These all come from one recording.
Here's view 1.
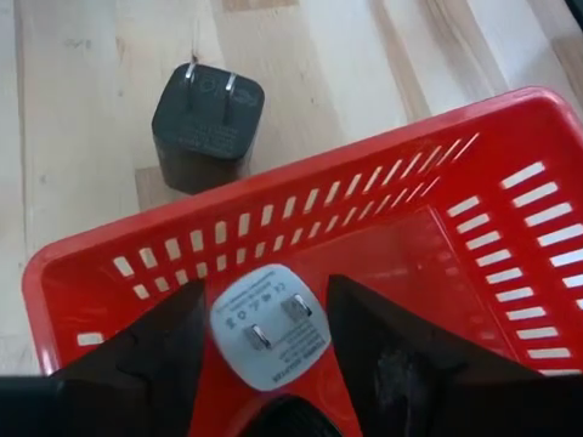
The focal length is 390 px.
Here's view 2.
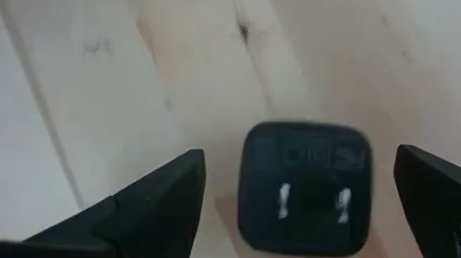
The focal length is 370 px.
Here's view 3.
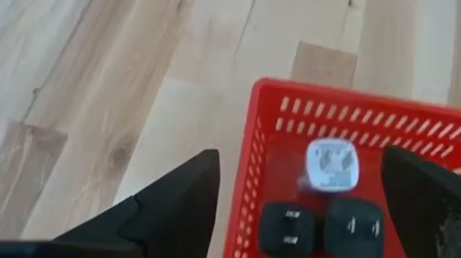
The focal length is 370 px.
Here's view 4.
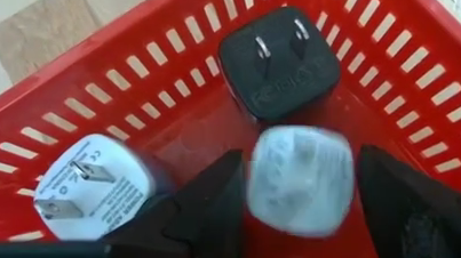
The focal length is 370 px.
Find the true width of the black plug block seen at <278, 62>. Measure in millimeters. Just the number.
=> 34
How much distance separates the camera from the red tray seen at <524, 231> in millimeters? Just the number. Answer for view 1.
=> 129
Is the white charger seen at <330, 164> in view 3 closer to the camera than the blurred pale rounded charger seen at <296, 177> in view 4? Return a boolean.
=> false
